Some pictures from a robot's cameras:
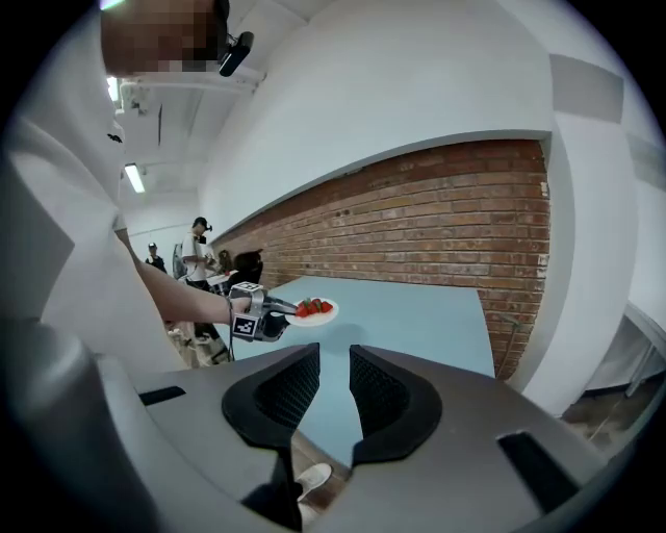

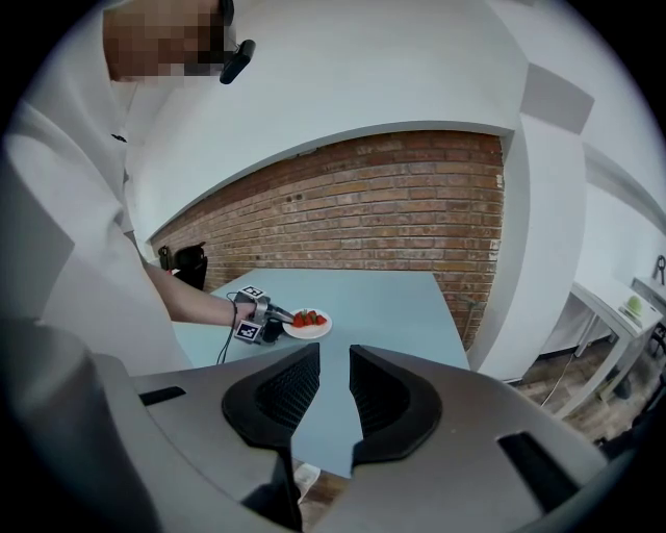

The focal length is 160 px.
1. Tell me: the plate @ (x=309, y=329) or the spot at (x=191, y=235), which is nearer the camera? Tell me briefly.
The plate @ (x=309, y=329) is nearer the lens.
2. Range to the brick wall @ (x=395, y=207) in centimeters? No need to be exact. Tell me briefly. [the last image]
Depth: 70 centimetres.
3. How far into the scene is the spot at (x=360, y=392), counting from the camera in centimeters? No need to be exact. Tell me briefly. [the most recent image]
The spot at (x=360, y=392) sits about 9 centimetres away.
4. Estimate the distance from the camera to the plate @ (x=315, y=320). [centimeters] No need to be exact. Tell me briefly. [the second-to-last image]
42 centimetres, roughly.
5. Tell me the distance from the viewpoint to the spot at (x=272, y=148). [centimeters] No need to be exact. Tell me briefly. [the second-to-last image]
The camera is 103 centimetres from the spot at (x=272, y=148).
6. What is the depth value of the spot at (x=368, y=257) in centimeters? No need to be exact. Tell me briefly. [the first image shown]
Looks like 94 centimetres.
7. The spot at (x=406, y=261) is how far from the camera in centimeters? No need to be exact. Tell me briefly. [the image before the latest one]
Depth: 80 centimetres.
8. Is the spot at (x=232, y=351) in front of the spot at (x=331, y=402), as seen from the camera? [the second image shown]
nope
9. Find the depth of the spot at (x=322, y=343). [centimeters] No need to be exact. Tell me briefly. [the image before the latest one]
Depth: 47 centimetres.
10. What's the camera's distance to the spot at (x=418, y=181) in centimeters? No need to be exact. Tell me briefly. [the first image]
Its depth is about 66 centimetres.
